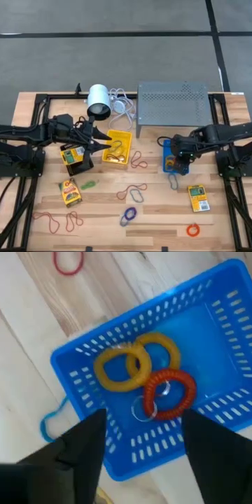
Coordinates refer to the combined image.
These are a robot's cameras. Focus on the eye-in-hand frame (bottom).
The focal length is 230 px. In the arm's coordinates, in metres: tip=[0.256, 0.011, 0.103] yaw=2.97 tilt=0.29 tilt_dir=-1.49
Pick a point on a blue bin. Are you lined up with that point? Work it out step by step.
Blue bin: at (82, 383)
Spot straight below the gripper: (142, 390)
Error right in the image ≈ -0.051 m
Error up in the image ≈ 0.007 m
Image right, in the arm's axes = (cos(yaw), sin(yaw)) = (cos(2.97), sin(2.97)) = (-0.985, 0.171)
Image up, in the arm's axes = (-sin(yaw), cos(yaw)) = (-0.171, -0.985)
Move = error right · image right + error up · image up = -0.051 · (-0.985, 0.171) + 0.007 · (-0.171, -0.985) = (0.049, -0.016) m
New position = tip + move = (0.256, 0.011) + (0.049, -0.016) = (0.305, -0.005) m
Length of the move = √(0.049² + (-0.016)²) = 0.052 m
Lined up (within 0.02 m)? 0.052 ≥ 0.02, so no
